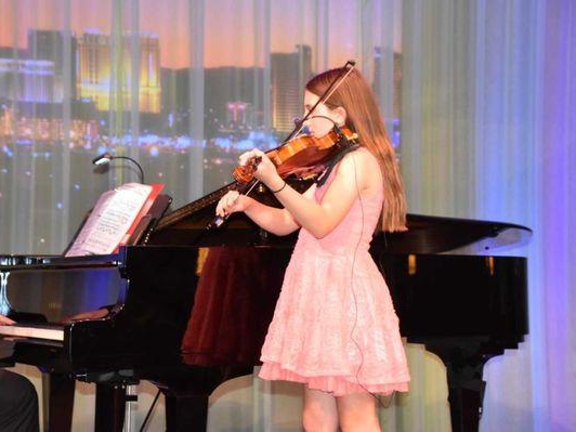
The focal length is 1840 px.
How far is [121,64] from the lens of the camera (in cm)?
1025

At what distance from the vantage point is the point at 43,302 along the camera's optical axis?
6.91 metres

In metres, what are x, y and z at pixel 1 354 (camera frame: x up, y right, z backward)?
(-0.50, -1.04, -6.65)

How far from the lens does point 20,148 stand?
9.97m

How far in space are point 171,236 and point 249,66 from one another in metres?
3.72

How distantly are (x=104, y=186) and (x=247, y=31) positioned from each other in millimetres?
1314

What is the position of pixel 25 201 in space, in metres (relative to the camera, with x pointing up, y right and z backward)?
(0.08, -1.42, -9.96)

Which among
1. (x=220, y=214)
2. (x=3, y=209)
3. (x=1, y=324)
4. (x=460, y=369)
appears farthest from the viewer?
(x=3, y=209)

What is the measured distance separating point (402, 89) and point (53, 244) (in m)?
2.39

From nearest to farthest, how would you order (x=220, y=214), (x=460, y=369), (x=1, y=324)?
(x=220, y=214)
(x=1, y=324)
(x=460, y=369)

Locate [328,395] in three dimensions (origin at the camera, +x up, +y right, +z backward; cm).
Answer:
(-56, 13, -574)

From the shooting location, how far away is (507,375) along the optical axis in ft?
36.3

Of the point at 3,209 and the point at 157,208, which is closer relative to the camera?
the point at 157,208

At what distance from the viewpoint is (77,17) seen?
10227 mm

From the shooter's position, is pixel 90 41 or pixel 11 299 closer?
pixel 11 299

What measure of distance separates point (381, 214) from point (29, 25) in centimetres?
448

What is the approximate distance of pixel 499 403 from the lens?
11040mm

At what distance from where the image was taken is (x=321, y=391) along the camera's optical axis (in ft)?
18.6

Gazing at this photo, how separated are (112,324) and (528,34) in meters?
6.06

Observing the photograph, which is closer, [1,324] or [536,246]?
[1,324]

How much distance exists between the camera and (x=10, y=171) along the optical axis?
32.6 feet

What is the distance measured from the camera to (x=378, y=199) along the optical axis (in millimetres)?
5662

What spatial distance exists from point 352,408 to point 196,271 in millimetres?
864
